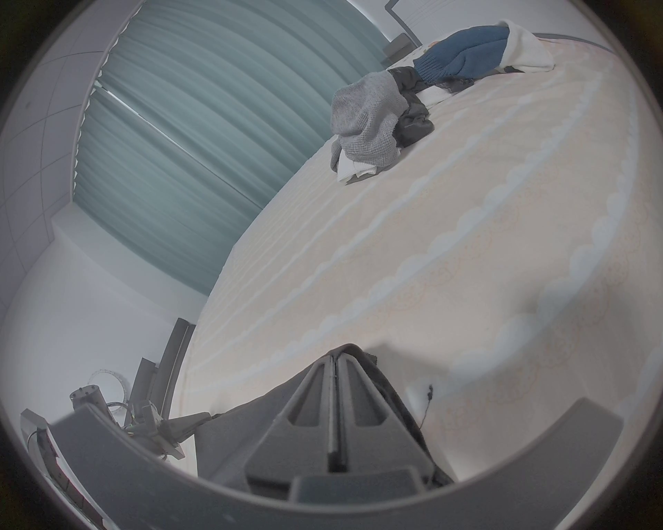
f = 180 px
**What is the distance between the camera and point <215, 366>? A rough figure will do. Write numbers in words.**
Twelve inches.

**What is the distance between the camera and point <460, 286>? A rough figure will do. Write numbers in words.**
Four inches.

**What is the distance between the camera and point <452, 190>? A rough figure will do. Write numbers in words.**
Five inches.

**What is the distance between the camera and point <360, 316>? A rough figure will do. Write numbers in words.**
Five inches.

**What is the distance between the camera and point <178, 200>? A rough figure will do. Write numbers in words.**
Fifty-one inches.

